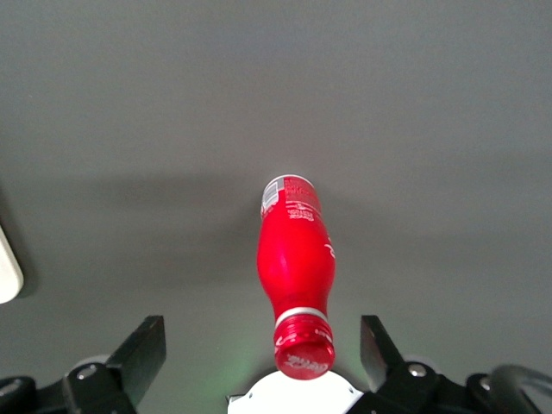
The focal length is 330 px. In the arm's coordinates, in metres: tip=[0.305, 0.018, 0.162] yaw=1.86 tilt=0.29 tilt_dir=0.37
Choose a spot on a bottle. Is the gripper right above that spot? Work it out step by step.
Bottle: pixel (296, 259)
Where the gripper would land: (261, 270)
Offset right in the picture: about 0.020 m
Offset up in the picture: about 0.012 m
Picture right, in the arm's axes = (cos(yaw), sin(yaw)) = (cos(1.86), sin(1.86)) = (-0.285, 0.958)
Picture up, in the arm's axes = (-sin(yaw), cos(yaw)) = (-0.958, -0.285)
Move = offset right * picture right + offset up * picture up = 0.020 * (-0.285, 0.958) + 0.012 * (-0.958, -0.285) = (-0.017, 0.016) m
Target = tip + move = (0.305, 0.018) + (-0.017, 0.016) = (0.288, 0.034) m
Distance to move = sqrt((-0.017)^2 + 0.016^2) = 0.023 m
Lined up (within 0.02 m)? 0.023 >= 0.02, so no
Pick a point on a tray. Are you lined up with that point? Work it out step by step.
Tray: pixel (8, 269)
Where the gripper would land: (261, 270)
Offset right in the picture: about -0.265 m
Offset up in the picture: about -0.078 m
Picture right, in the arm's axes = (cos(yaw), sin(yaw)) = (cos(1.86), sin(1.86)) = (-0.285, 0.958)
Picture up, in the arm's axes = (-sin(yaw), cos(yaw)) = (-0.958, -0.285)
Move = offset right * picture right + offset up * picture up = -0.265 * (-0.285, 0.958) + (-0.078) * (-0.958, -0.285) = (0.150, -0.232) m
Target = tip + move = (0.305, 0.018) + (0.150, -0.232) = (0.455, -0.214) m
Distance to move = sqrt(0.150^2 + (-0.232)^2) = 0.276 m
Lined up (within 0.02 m)? 0.276 >= 0.02, so no
